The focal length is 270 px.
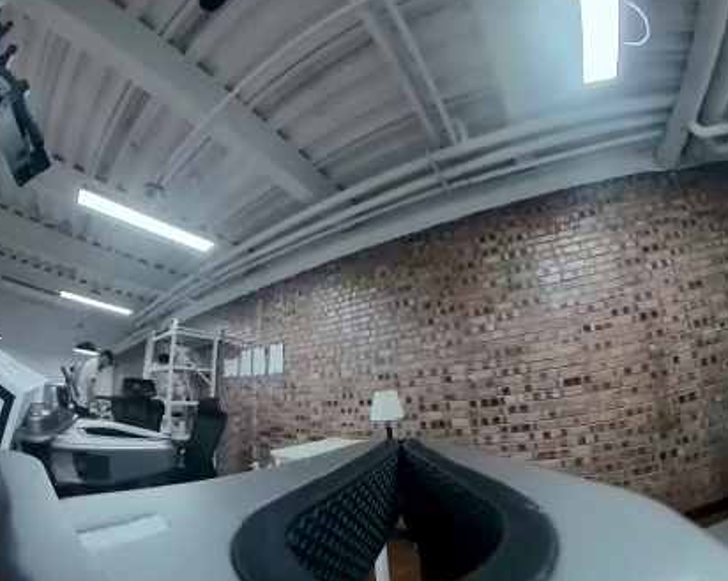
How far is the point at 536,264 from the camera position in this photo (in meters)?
1.583

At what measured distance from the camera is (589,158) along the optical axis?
1534 mm

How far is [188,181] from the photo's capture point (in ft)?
7.533

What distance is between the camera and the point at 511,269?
5.481 feet

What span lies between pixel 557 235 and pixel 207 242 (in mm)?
2863

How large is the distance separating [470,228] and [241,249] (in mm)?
2247

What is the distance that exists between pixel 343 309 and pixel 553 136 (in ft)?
6.923

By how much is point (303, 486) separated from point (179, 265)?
4.785 metres

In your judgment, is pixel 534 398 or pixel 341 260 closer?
pixel 534 398

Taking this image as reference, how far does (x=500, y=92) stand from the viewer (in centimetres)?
136.3

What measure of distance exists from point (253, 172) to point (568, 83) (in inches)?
103.76

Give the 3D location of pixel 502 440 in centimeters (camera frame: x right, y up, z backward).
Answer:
(84.9, -93.7, -136.6)

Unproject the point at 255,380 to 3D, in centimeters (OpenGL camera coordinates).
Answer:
(-122.9, -98.4, -280.8)

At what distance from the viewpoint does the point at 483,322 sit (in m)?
1.675

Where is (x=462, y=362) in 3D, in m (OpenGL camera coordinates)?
(0.658, -0.489, -1.671)

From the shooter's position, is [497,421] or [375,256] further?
[375,256]

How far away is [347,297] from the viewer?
2.407 m

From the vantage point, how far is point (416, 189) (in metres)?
1.909

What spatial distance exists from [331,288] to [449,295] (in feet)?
3.790

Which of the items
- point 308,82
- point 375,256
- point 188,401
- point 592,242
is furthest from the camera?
point 188,401

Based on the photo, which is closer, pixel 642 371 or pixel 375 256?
pixel 642 371

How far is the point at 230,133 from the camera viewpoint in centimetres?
163.2

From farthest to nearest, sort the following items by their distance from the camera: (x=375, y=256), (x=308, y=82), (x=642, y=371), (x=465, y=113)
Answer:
(x=375, y=256) → (x=465, y=113) → (x=308, y=82) → (x=642, y=371)
